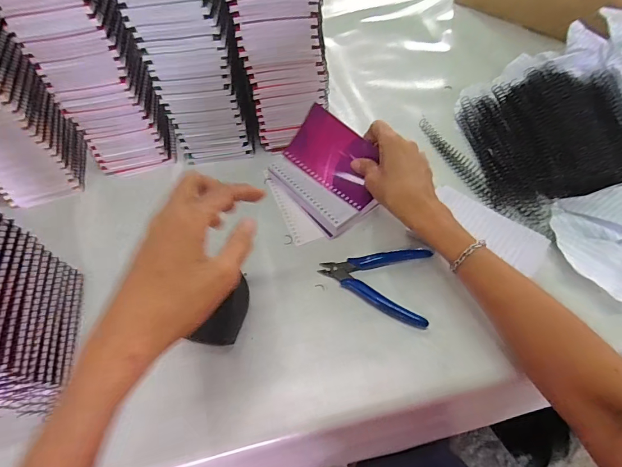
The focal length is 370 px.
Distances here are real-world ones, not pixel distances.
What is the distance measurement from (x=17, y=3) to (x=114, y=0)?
85mm

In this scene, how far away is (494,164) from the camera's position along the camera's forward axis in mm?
468

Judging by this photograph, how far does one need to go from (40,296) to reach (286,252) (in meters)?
0.244

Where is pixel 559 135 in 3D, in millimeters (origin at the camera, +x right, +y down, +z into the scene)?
(289, -114, 435)

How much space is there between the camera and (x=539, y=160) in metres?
0.434

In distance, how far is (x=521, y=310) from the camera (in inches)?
12.71

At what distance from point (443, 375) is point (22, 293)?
1.290 feet

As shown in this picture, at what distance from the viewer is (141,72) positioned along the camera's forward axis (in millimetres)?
419

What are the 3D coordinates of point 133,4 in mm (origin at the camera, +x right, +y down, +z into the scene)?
(-171, -220, 359)

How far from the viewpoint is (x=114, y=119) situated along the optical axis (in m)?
0.455

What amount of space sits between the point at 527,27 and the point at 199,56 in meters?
0.540

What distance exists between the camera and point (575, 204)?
1.412 feet

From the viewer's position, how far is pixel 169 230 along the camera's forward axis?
23.9 cm

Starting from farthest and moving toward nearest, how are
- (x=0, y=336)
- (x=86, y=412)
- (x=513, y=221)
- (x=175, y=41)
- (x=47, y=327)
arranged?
(x=513, y=221) → (x=175, y=41) → (x=47, y=327) → (x=0, y=336) → (x=86, y=412)

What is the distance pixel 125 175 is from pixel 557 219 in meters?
0.546

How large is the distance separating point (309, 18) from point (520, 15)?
0.435m

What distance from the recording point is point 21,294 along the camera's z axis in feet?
1.085

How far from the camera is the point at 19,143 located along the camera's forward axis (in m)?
0.427

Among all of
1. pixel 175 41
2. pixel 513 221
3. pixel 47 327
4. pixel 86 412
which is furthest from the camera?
pixel 513 221

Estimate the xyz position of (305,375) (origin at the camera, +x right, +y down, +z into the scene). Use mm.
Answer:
(-6, 139, 364)

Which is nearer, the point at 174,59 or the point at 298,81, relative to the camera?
the point at 174,59

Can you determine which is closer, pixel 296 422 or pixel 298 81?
pixel 296 422

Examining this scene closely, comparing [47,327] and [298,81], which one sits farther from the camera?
[298,81]
